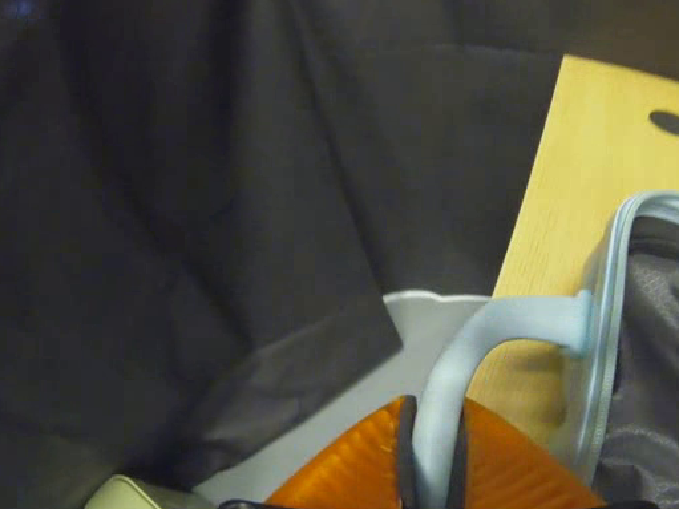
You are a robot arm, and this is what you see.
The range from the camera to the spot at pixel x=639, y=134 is 34cm.
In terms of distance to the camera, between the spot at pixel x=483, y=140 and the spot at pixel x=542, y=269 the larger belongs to the spot at pixel x=483, y=140.
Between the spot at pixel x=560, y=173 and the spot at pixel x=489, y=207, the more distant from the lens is the spot at pixel x=489, y=207.
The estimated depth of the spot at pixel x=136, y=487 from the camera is 58cm.
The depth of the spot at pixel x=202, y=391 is 71cm.
